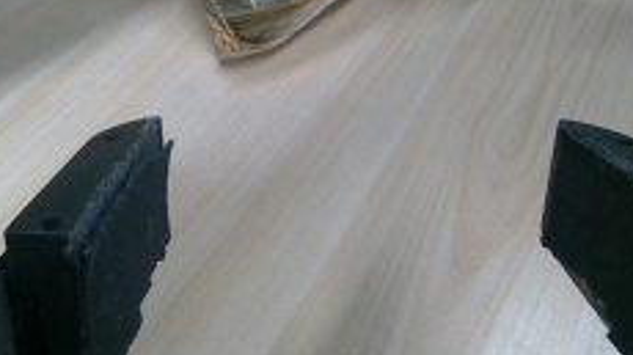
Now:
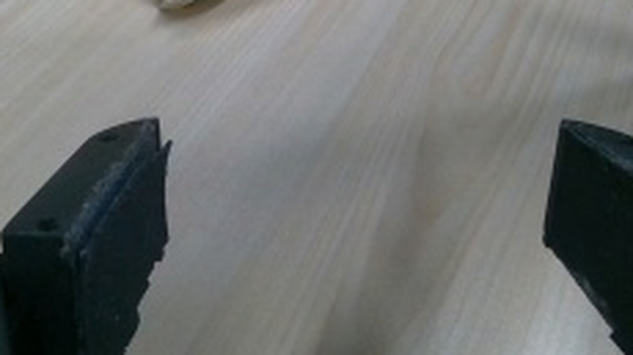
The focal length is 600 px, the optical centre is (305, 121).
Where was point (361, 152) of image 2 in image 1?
[405, 206]
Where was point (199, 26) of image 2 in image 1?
[255, 78]
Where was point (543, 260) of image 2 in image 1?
[572, 317]
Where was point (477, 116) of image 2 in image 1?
[511, 178]
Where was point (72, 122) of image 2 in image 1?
hidden
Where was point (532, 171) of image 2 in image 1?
hidden
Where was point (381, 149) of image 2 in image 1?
[423, 205]
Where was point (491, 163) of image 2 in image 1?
[524, 223]
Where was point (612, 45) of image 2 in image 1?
out of view
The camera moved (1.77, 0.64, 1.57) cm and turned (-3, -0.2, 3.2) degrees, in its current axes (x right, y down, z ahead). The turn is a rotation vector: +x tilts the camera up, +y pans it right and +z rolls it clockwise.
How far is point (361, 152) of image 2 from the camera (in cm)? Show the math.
Same point in image 1: (405, 206)
Lens distortion: small
With the camera's turn undone = (405, 206) rotated by (3, 0.2, -3.2) degrees = (410, 168)
Shift in x = 410 − 361 = 49 px
Pixels from centre = 410 − 305 = 105 px
Depth = (focal length × move right − pixels from centre × move ahead) ÷ shift = (600 × 1.77 − 105 × 1.57) ÷ 49 = (1062 − 164.85) ÷ 49 = 897.15 ÷ 49 = 18.3 cm
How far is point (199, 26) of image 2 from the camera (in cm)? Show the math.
Same point in image 1: (255, 78)
Lens distortion: small
With the camera's turn undone = (255, 78) rotated by (3, 0.2, -3.2) degrees = (254, 49)
Shift in x = 254 − 199 = 55 px
Pixels from centre = 254 − 305 = -51 px
Depth = (focal length × move right − pixels from centre × move ahead) ÷ shift = (600 × 1.77 − (-51) × 1.57) ÷ 55 = (1062 − (-80.07)) ÷ 55 = 1142.07 ÷ 55 = 20.8 cm
